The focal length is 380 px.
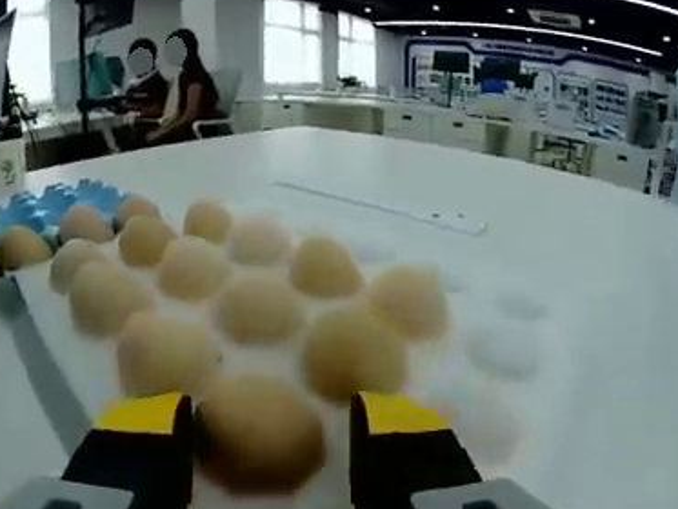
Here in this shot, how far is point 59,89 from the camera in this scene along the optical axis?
3133 millimetres

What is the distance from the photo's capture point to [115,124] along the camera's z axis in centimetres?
192.6

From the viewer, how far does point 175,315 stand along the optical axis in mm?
175

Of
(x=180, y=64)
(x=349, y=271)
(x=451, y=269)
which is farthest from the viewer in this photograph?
(x=180, y=64)

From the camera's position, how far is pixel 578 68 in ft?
17.18

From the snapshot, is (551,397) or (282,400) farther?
(551,397)

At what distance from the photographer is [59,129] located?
5.415 ft

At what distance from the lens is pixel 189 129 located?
2117mm

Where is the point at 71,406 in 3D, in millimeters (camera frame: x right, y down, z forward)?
(-120, 76, 138)

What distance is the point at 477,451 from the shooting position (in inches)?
4.57

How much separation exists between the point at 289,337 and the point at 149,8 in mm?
5532

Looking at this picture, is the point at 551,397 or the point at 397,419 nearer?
the point at 397,419

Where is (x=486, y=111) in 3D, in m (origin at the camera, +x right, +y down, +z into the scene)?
(1.076, -0.965, 2.445)

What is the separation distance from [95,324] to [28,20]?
16.333ft

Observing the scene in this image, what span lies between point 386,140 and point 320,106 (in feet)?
7.91

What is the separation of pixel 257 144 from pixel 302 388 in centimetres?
82.2

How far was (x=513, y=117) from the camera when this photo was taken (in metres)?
2.46

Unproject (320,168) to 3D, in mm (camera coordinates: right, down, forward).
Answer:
(-30, -150, 657)

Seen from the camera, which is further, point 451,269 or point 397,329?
point 451,269

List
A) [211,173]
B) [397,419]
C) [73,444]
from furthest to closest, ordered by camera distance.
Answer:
[211,173]
[73,444]
[397,419]

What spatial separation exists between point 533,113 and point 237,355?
3167 mm

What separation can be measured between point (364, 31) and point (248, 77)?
3078 mm

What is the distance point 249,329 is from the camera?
0.542ft
